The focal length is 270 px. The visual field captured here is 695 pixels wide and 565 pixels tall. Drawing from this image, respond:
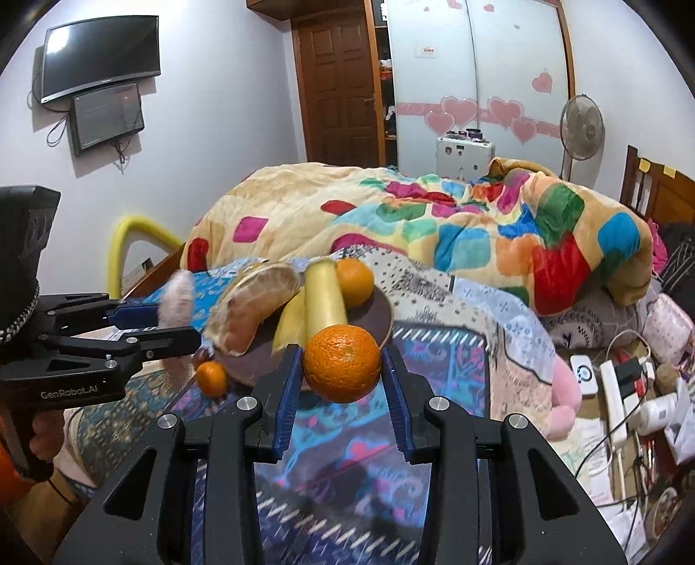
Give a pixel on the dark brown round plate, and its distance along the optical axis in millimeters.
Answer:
(382, 320), 266 millimeters

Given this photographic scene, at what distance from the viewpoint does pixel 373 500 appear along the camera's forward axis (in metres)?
0.138

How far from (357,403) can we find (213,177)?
180.3 centimetres

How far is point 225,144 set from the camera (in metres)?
1.587

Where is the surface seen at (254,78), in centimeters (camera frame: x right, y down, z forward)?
(-71.3, -175.8, 166.1)

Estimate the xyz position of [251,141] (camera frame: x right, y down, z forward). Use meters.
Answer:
(-0.710, -1.173, 1.847)

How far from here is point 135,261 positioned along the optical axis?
1.089 metres

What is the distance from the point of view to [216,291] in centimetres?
37.2

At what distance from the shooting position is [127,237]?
1003 millimetres

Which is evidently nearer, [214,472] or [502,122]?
[214,472]

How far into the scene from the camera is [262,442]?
0.211 feet

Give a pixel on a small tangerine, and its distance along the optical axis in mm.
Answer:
(212,379), 209 mm

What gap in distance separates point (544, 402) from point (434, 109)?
75.69 inches

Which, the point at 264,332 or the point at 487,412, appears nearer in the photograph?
the point at 487,412

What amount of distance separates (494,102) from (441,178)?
1.147m

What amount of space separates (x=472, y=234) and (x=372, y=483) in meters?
0.510

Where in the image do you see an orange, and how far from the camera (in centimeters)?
(342, 363), 10.7 centimeters

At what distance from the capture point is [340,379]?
0.106 meters

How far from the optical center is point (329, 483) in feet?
0.500

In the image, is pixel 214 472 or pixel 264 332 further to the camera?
pixel 264 332
